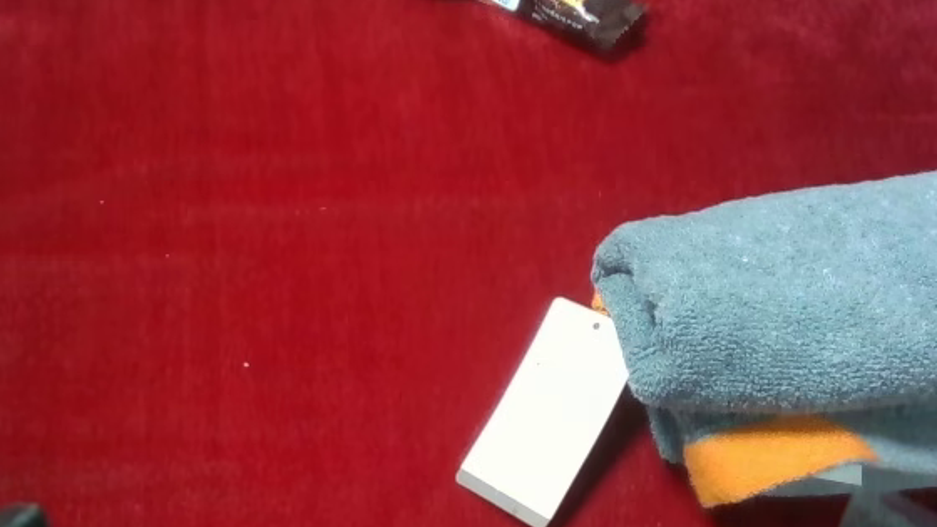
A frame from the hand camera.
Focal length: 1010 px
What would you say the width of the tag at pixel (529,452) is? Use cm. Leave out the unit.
4

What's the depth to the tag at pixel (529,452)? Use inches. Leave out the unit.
15

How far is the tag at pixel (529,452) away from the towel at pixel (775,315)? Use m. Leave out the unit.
0.10

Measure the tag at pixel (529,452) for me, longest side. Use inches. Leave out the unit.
3

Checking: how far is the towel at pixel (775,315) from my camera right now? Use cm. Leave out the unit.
32

